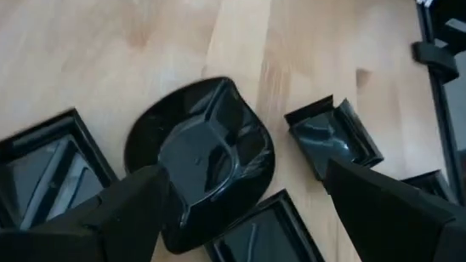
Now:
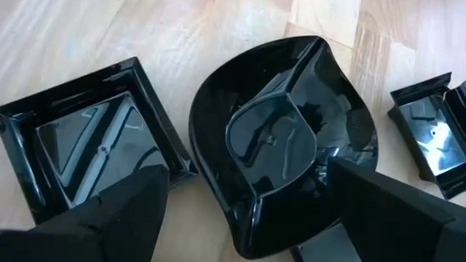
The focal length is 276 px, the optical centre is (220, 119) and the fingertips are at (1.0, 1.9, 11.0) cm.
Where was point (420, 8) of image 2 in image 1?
[314, 45]
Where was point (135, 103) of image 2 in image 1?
[77, 144]
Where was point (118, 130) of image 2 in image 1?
[65, 169]
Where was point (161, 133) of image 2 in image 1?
[100, 168]
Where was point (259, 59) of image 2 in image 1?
[180, 100]
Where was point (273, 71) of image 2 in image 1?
[191, 108]
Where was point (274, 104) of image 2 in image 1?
[196, 131]
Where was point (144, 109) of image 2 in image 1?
[85, 149]
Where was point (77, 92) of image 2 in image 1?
[27, 140]
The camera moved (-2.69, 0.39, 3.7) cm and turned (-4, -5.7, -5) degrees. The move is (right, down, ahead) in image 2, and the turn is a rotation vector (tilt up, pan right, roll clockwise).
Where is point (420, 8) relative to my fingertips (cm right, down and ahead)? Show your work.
In image 1: (314, 45)
Lens distortion: small
With the camera's turn undone = (314, 45) rotated by (4, 5.7, 5) degrees = (356, 31)
Parallax in x = 356 - 420 = -64 px
Pixels from centre = 356 - 220 = 136 px
Depth = (focal length * move right - pixels from centre * move ahead) / parallax = (276 * (-2.69) - 136 * 3.7) / (-64) = (-742.44 - 503.2) / (-64) = -1245.64 / (-64) = 19.5 cm
Right of the camera ~ 14.4 cm
Down from the camera ~ -7.9 cm
Offset = (right, down, depth) - fingertips = (14.4, -7.9, 19.5) - (1.0, 1.9, 11.0) = (13.4, -9.8, 8.5) cm
Between the fingers? no
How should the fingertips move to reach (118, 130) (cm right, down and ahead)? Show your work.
In image 1: (65, 169)
Lens distortion: small, but there's too little parallax to triangulate reliably
Depth by eye ~ 11.9 cm
Right of the camera = (x - centre x) * depth / focal length = (118 - 220) * 11.9 / 276 = -4.4 cm
Down from the camera = (y - centre y) * depth / focal length = (130 - 119) * 11.9 / 276 = 0.5 cm
Offset = (right, down, depth) - fingertips = (-4.4, 0.5, 11.9) - (1.0, 1.9, 11.0) = (-5.4, -1.4, 0.9) cm
Between the fingers? no
